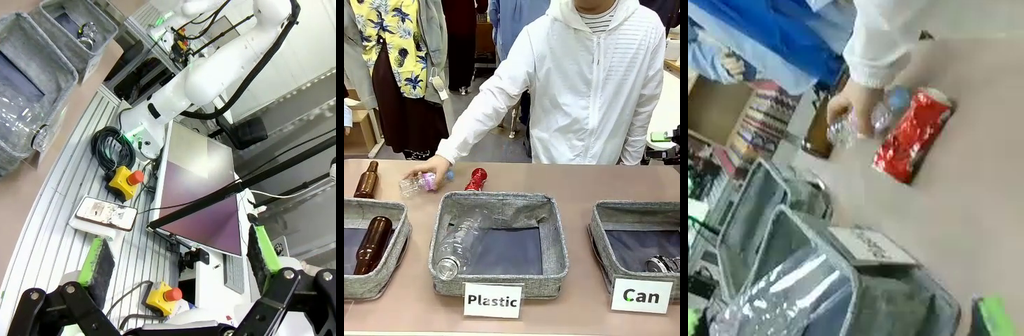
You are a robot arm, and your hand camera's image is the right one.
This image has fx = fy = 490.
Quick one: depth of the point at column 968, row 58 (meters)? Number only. 0.641
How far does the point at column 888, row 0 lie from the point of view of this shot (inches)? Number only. 21.8
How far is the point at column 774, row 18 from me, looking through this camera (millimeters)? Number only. 1105
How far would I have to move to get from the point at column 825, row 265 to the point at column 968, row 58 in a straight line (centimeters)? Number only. 34.6
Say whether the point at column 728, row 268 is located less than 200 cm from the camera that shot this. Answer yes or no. Yes
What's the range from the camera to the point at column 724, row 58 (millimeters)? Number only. 1287
